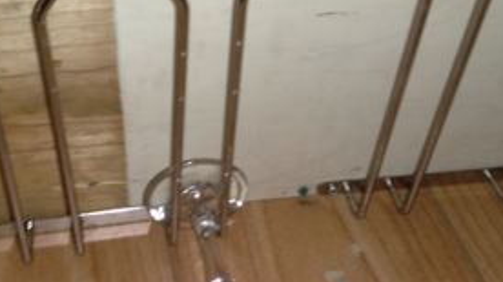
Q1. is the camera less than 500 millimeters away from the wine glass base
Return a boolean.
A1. false

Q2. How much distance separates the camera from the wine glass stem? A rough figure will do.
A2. 717 millimeters

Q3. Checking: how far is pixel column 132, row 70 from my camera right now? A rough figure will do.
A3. 663 millimeters

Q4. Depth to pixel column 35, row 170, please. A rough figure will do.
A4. 712 millimeters

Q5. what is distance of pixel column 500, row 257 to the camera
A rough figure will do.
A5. 743 millimeters

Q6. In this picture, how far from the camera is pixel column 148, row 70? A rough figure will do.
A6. 665 millimeters

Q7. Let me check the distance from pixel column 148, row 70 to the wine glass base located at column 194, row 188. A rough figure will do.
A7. 105 millimeters

